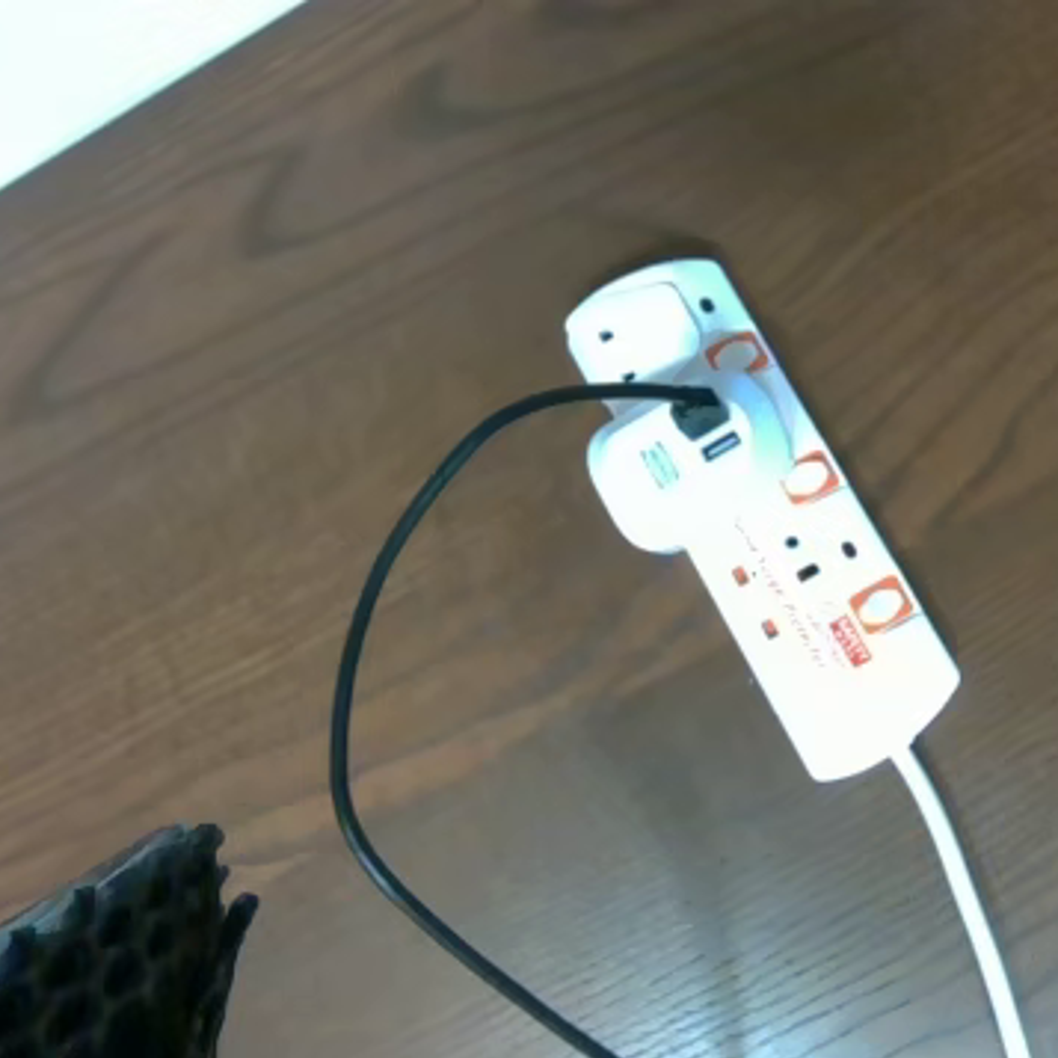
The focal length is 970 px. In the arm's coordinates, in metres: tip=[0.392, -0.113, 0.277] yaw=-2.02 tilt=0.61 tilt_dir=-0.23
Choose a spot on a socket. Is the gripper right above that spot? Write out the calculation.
Socket: pixel (843, 641)
Going straight down, the gripper lands at: (777, 736)
Error right in the image ~ 0.025 m
Error up in the image ~ 0.035 m
Image right, in the arm's axes = (cos(yaw), sin(yaw)) = (cos(-2.02), sin(-2.02)) = (-0.434, -0.901)
Image up, in the arm's axes = (-sin(yaw), cos(yaw)) = (0.901, -0.434)
Move = error right * image right + error up * image up = 0.025 * (-0.434, -0.901) + 0.035 * (0.901, -0.434) = (0.021, -0.038) m
Target = tip + move = (0.392, -0.113) + (0.021, -0.038) = (0.413, -0.151) m
Distance to move = sqrt(0.021**2 + (-0.038)**2) = 0.043 m
Lined up (within 0.02 m)? 0.043 >= 0.02, so no
